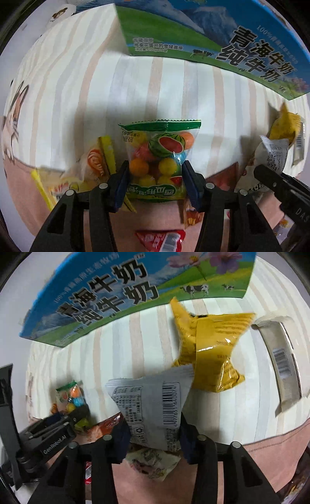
**Depth to the point at (247, 378), please. Give it in cm. Return JSON.**
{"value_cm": 10.4}

**depth of the point at (228, 413)
Give it in cm. Return JSON.**
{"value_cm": 11.0}

**What's the z-distance of the point at (230, 307) from the camera? Give it in cm. Return JSON.**
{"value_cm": 11.1}

**Let me know the depth of the point at (238, 352). Give it in cm. Return JSON.**
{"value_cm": 11.0}

**Please report the distance between the lens and the point at (136, 329). Give it in cm. Return JSON.**
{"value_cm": 15.2}

**How far is the point at (120, 466) from me, looking through this camera? Give it in cm. Return JSON.**
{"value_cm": 15.6}

**What's the z-distance of the point at (162, 301) from the camera? Give it in cm. Return JSON.**
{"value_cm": 13.5}

